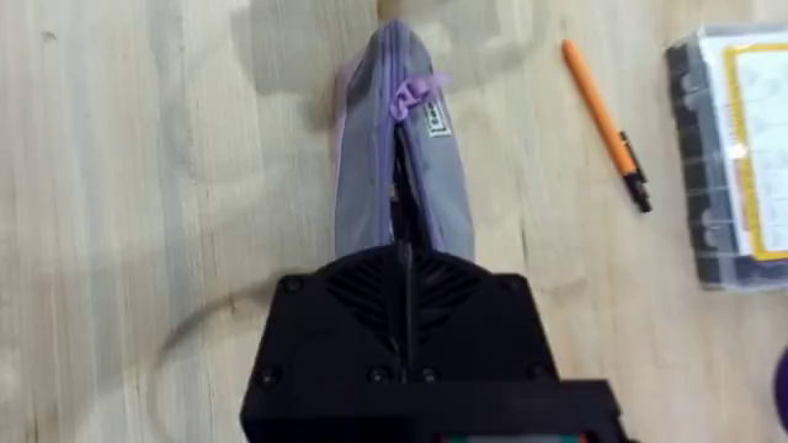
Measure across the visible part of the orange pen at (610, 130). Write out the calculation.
True size ~ 14.6 cm
Opposite edges: (567, 39), (649, 210)
Apparent size = sqrt((649 - 567)**2 + (210 - 39)**2) = 190 px
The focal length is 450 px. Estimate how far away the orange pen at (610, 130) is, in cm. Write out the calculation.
Depth = focal length * true size / apparent size = 450 * 14.6 / 190 = 34.6 cm
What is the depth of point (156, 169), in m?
0.303
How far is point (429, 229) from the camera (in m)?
0.225
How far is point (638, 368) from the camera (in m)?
0.338
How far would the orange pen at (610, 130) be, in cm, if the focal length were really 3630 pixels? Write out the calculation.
Depth = focal length * true size / apparent size = 3630 * 14.6 / 190 = 278.9 cm
